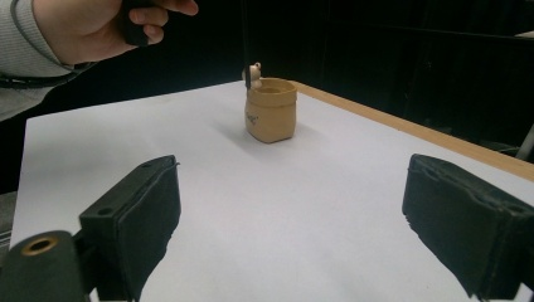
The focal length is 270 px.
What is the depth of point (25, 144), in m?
0.396
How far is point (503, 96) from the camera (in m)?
1.646
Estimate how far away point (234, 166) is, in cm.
35.2
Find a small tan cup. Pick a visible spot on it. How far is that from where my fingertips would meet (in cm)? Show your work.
Where the fingertips would meet: pixel (288, 166), depth ≈ 11.2 cm
Small tan cup: pixel (271, 100), depth ≈ 37.2 cm
Ahead = object depth − fingertip depth = 37.2 − 11.2 = 26.0 cm
Right of the fingertips ≈ -0.2 cm
Down from the fingertips ≈ -7.5 cm
Straight-line distance = √(ahead² + right² + down²) = √(26.0² + (-0.2)² + (-7.5)²) = 27.1 cm
